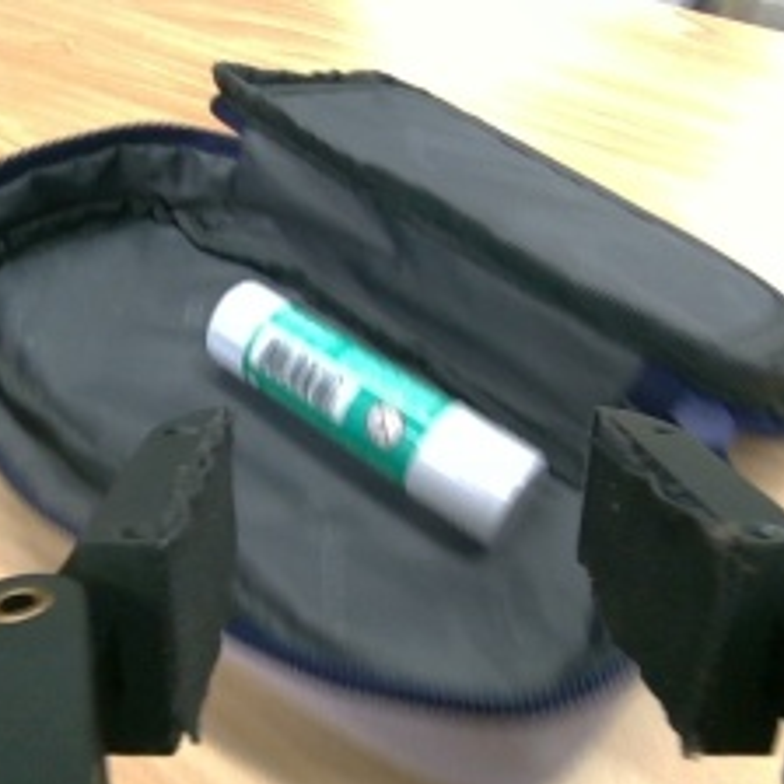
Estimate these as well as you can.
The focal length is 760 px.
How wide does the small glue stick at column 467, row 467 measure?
0.025 metres

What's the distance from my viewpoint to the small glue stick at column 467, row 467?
0.178 metres

